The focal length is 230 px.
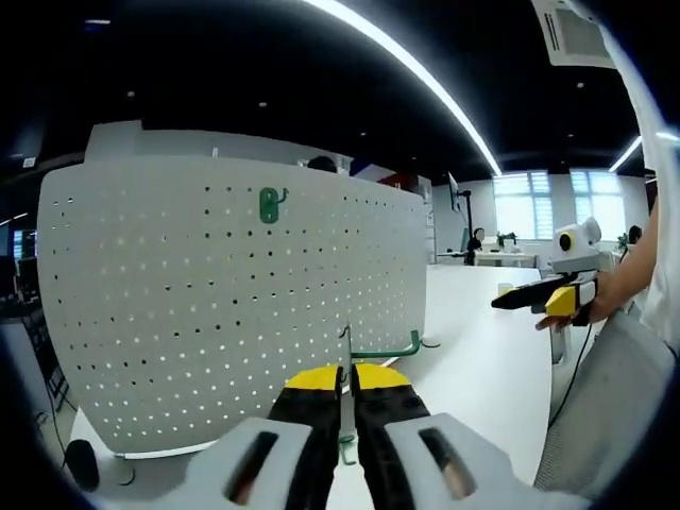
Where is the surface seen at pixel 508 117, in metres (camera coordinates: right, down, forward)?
(2.568, -2.201, 2.230)

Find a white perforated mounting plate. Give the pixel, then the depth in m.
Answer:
[213, 308], 0.217 m

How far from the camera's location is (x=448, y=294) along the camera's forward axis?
3.158 feet

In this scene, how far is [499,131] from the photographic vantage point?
2.681 meters

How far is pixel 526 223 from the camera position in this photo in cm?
407.6

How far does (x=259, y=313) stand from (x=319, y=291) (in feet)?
0.307

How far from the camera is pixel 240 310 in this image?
0.239 meters

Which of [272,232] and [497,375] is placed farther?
[497,375]

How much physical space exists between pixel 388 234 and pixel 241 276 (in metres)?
0.282

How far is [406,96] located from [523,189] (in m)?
4.164

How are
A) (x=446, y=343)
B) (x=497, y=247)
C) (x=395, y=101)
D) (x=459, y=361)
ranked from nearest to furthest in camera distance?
1. (x=459, y=361)
2. (x=446, y=343)
3. (x=395, y=101)
4. (x=497, y=247)

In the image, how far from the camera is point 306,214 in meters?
0.298

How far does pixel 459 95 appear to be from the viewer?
79.64 inches

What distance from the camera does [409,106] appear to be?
2.395 metres

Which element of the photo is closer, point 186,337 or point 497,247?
point 186,337

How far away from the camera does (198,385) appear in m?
0.196

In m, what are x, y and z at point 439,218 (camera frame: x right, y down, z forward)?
(2.318, -0.986, 4.996)

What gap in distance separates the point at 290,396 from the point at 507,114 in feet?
13.002
